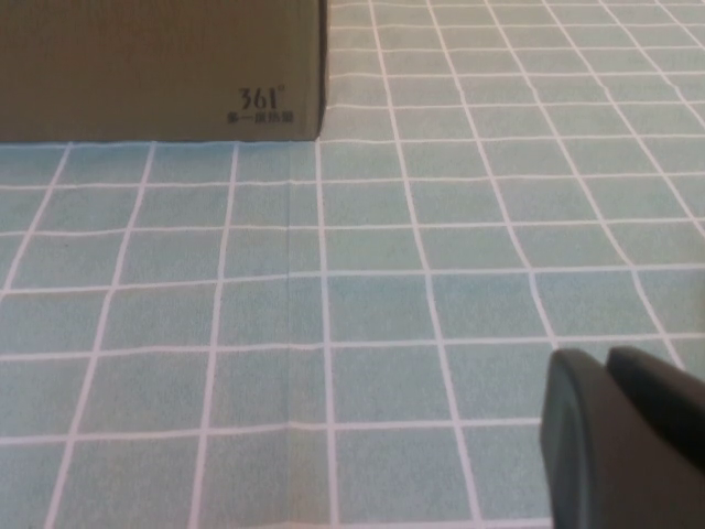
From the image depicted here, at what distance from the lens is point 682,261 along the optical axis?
334 mm

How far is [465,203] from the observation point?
0.36m

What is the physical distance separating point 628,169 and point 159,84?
0.27 m

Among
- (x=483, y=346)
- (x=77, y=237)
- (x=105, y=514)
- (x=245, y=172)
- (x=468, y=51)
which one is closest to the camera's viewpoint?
(x=105, y=514)

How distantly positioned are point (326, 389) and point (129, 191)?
0.17 meters

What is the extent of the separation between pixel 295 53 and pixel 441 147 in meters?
0.10

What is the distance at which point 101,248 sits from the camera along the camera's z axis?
0.33 metres

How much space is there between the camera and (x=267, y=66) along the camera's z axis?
0.37m

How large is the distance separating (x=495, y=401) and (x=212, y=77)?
23.3cm

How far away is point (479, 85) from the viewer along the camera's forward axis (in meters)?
0.46

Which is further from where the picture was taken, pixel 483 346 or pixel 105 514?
pixel 483 346

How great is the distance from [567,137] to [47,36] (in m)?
0.30

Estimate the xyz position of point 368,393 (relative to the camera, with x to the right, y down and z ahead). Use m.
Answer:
(0.008, 0.047, 0.271)

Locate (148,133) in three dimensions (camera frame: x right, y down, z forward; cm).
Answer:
(-11.9, -8.6, 39.7)

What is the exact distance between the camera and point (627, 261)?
0.33m

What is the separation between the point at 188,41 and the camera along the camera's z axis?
0.35 meters

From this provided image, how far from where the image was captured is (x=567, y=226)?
0.35m

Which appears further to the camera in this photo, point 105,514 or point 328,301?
point 328,301

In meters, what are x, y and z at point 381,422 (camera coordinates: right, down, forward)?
(0.013, 0.056, 0.261)

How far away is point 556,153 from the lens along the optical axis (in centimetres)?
40.2

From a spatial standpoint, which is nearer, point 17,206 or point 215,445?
point 215,445

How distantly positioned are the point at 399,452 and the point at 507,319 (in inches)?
3.41

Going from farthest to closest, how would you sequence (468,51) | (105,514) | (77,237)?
1. (468,51)
2. (77,237)
3. (105,514)
